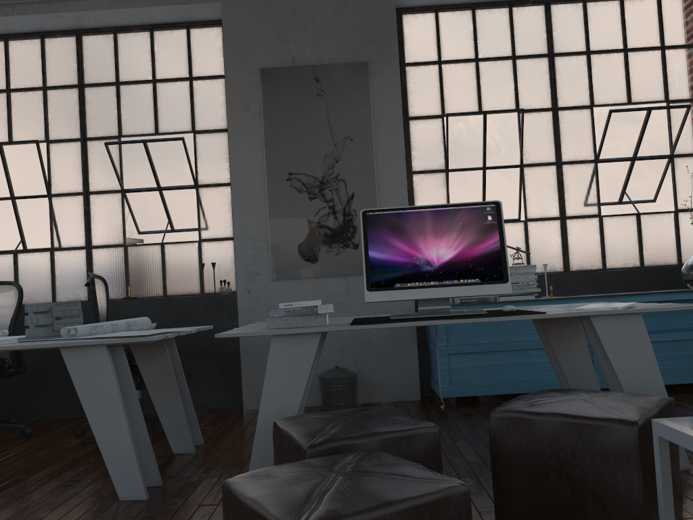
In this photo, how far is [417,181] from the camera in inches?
194

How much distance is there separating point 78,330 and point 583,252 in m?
3.83

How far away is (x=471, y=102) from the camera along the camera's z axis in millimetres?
4948

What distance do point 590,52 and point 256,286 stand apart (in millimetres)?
3323

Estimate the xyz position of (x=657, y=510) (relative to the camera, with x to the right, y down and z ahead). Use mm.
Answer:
(905, 679, 1746)

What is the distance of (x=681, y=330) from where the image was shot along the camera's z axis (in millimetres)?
4309

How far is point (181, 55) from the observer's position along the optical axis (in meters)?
5.00

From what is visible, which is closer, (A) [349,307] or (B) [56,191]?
(A) [349,307]

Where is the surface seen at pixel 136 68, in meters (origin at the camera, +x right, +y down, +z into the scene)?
(-1.75, -1.73, 5.00)

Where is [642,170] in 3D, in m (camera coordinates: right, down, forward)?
(2.47, -0.88, 5.00)

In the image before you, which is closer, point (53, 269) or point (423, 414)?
point (423, 414)

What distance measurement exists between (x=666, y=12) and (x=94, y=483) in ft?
17.7

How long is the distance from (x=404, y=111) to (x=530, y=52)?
116 centimetres

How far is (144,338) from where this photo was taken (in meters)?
2.55

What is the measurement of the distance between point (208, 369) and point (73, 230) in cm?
163

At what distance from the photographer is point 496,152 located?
4.89 metres

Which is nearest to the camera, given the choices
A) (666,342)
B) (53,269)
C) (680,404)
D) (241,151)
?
(680,404)

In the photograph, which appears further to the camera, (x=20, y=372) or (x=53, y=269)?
(x=53, y=269)

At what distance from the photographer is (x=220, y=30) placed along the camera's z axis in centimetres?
500

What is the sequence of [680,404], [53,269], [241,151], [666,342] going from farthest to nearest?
[53,269] → [241,151] → [666,342] → [680,404]

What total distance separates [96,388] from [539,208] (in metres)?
3.68

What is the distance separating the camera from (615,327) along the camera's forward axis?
2584 mm

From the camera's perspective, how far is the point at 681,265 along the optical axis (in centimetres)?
473
